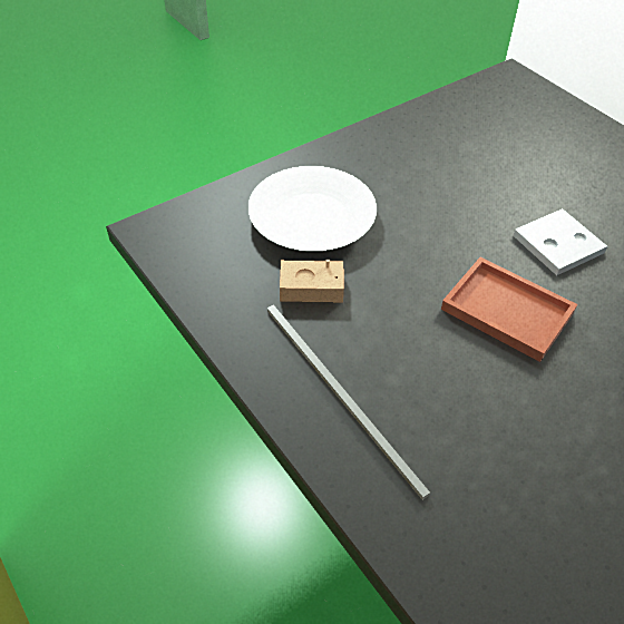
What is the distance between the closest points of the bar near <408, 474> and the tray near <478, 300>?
17.2 cm
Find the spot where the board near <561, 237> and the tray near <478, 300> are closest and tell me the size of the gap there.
4.7 cm
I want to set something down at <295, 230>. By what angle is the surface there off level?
0 deg
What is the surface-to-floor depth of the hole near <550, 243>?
0.6 cm
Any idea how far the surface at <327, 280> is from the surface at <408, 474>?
26.6 cm
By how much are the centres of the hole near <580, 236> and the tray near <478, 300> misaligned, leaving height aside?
16.8 cm
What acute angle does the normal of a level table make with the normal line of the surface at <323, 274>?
0 deg
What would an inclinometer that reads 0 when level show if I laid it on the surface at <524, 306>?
0 deg
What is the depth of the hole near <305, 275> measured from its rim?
0.3 cm
